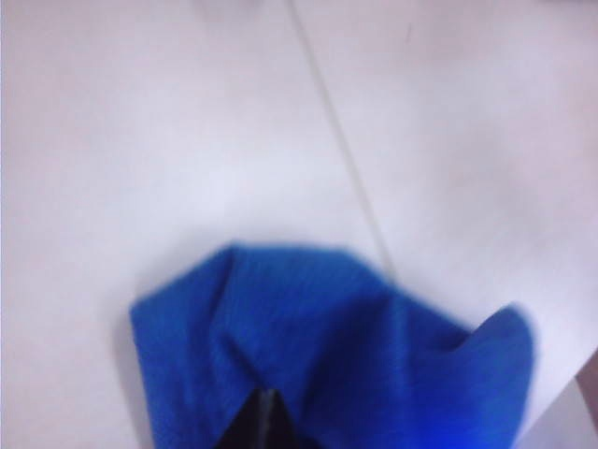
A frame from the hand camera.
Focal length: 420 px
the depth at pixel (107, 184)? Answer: 7.4 inches.
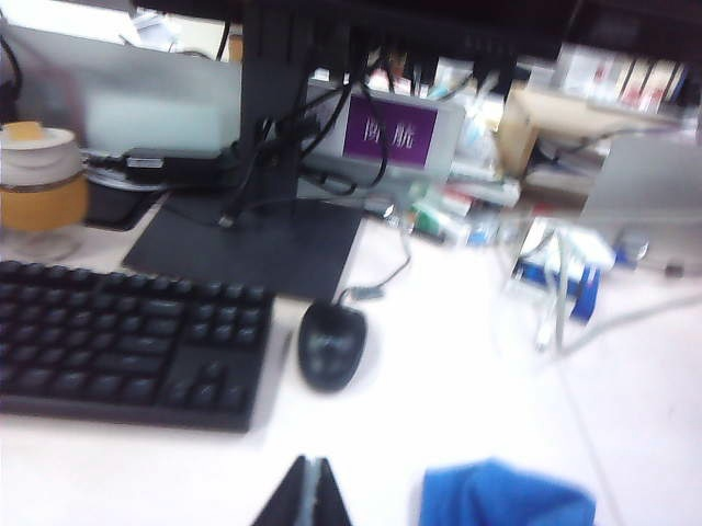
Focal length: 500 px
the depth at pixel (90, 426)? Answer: 14.3 inches.
